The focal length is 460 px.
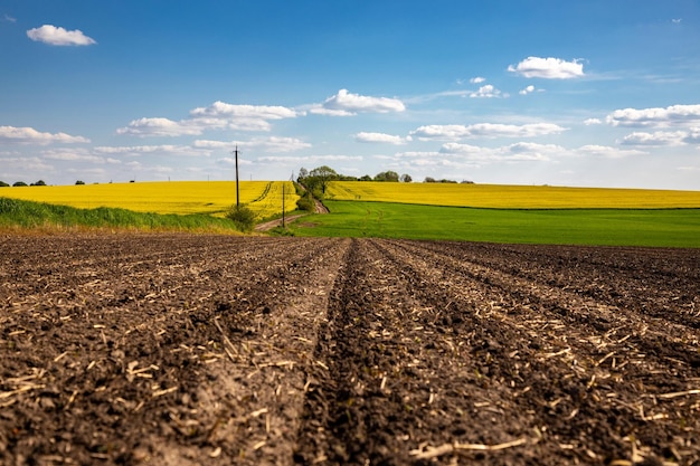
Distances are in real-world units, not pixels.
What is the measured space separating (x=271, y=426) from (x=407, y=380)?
1727mm

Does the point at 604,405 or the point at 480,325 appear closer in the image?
the point at 604,405

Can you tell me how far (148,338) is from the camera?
6.27 metres

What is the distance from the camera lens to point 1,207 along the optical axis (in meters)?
24.9

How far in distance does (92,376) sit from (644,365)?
22.1 ft

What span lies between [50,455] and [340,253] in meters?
20.4

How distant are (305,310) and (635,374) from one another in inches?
204

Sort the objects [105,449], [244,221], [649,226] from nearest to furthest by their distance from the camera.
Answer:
[105,449]
[244,221]
[649,226]

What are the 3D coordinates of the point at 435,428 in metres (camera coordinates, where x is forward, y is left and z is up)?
(4.05, -0.75, -1.73)

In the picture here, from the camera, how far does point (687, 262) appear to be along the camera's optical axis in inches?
1011

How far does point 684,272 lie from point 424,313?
17747 millimetres

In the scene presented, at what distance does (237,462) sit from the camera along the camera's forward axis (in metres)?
3.49

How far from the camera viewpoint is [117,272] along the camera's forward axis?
12312 mm

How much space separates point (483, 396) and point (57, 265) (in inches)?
509

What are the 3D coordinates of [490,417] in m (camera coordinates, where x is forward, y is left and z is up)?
(4.29, -1.31, -1.73)

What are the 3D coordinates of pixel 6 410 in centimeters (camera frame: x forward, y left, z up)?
(403, 302, -156)

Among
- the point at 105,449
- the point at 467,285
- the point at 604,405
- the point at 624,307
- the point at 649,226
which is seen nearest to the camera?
the point at 105,449

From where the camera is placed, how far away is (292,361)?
561 cm

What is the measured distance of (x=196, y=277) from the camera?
1195 cm

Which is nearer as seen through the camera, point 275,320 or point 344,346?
point 344,346

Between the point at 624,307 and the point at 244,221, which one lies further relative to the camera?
the point at 244,221

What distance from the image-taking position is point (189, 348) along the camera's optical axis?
5852mm

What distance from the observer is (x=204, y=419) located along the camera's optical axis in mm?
4016
